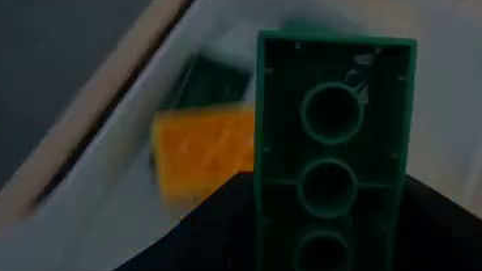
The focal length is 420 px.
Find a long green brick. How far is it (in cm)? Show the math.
Position in the image: (336, 143)
Opposite edges: (253, 187), (402, 194)
Apparent span = √((402 - 253)² + (194 - 187)²) = 149 px
Physical span ≈ 3.2 cm
Distance from the camera = focal length · physical span / apparent span = 420 · 3.2 / 149 = 9.0 cm
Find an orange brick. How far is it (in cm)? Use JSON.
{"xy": [204, 151], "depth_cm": 16.9}
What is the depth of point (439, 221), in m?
0.076
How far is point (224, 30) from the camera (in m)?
0.214
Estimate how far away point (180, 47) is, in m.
0.192
